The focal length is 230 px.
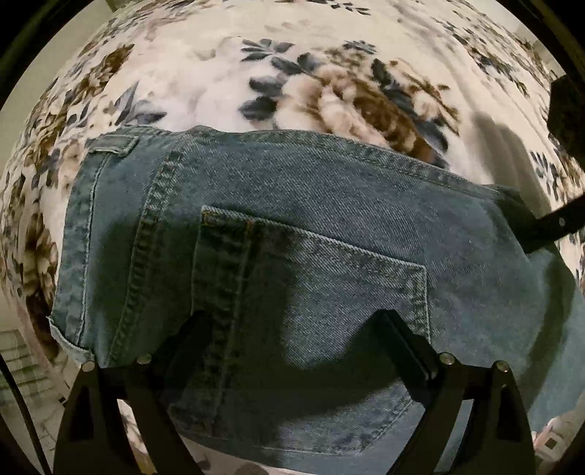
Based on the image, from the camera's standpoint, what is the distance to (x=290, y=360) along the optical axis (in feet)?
0.362

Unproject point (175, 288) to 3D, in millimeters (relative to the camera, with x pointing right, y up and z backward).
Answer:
(-67, -23, -111)

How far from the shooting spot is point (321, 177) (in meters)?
0.108

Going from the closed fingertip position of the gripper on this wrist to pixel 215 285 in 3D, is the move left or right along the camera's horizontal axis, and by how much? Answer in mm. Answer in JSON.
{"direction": "left", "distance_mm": 41}

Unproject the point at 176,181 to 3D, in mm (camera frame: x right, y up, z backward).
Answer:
(-66, 36, -109)

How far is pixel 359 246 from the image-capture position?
0.108 meters

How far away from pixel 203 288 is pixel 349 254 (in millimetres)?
78

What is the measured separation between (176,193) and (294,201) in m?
0.065

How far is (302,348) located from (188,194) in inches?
4.02

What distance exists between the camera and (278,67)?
5.83 inches

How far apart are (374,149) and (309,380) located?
133 mm

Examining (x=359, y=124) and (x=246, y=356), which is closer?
(x=246, y=356)

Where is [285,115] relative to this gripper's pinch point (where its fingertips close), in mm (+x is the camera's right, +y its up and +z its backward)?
(-6, 129, -10)

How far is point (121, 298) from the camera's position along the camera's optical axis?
109mm

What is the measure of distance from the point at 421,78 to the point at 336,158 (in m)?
0.164

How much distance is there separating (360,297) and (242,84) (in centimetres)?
18.1

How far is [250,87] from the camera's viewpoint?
14.5cm

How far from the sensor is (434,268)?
109 mm

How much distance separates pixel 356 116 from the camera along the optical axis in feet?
0.471

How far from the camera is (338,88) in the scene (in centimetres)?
14.5

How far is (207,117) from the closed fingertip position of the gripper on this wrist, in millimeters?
151

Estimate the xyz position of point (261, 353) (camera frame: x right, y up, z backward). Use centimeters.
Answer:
(-1.8, -5.7, -11.1)

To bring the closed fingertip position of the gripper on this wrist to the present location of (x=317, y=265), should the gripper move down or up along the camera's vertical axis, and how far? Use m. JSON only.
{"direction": "up", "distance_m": 0.026}

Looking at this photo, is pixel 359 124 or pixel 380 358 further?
pixel 359 124
